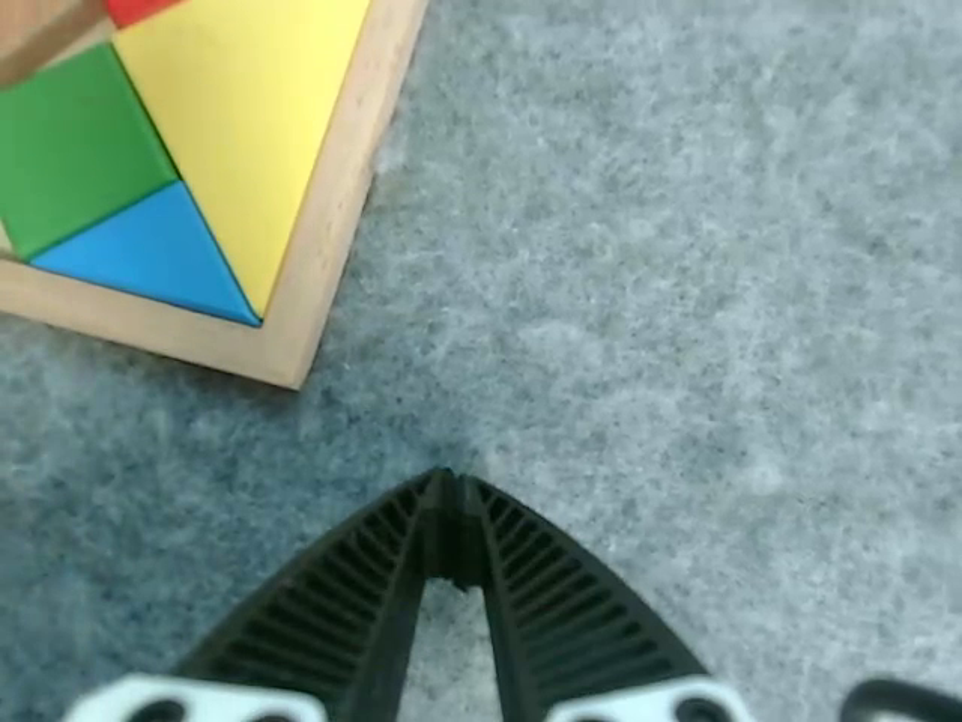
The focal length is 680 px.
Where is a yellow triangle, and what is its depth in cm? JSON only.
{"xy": [238, 78], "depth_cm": 13.5}
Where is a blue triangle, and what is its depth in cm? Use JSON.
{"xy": [155, 248], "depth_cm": 12.9}
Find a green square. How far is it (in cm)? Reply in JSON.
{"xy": [81, 149], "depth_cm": 13.2}
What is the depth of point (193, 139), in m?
0.133
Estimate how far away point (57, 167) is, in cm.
13.1
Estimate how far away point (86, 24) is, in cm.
13.9
